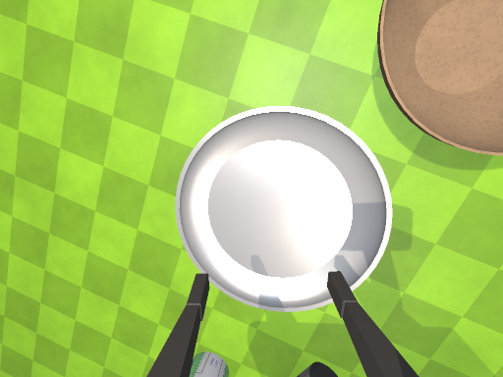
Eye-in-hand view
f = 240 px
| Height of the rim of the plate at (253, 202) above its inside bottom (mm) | 17 mm |
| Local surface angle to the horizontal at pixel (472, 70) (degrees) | 0 deg |
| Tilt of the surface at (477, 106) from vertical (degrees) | 49 deg |
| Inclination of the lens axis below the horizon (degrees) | 74 deg |
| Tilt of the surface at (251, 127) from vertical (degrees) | 60 deg |
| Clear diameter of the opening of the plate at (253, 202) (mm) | 198 mm |
